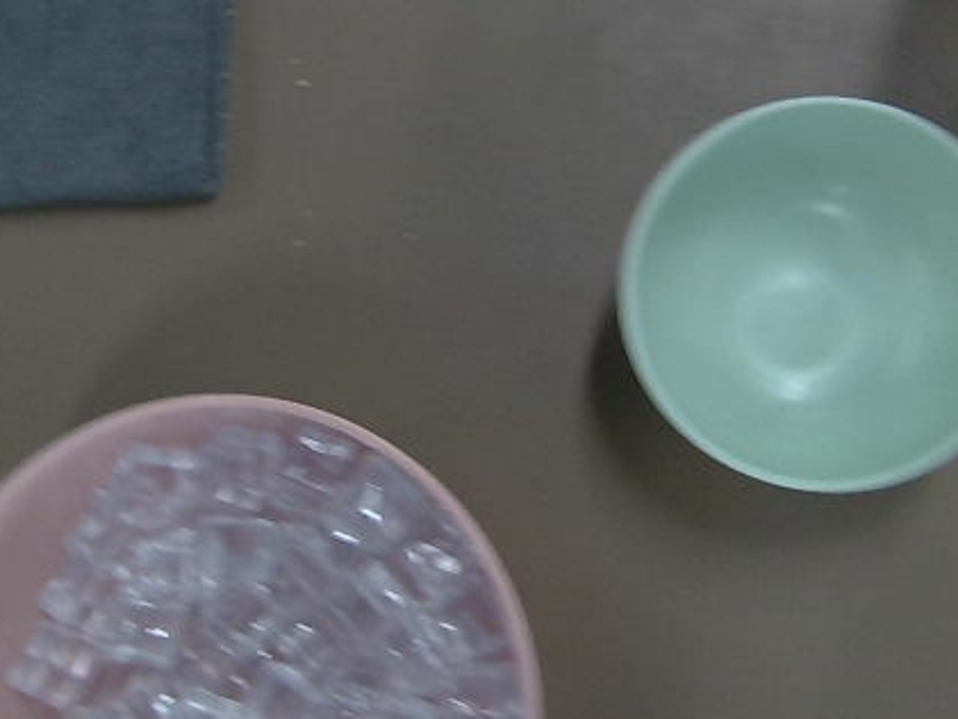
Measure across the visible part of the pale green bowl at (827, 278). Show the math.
Real span ≈ 13.3 cm
Opposite edges: (828, 98), (828, 490)
Span in pixels = 490 - 98 = 392 px
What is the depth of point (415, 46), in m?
0.439
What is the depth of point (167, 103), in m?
0.434
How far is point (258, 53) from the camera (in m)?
0.445
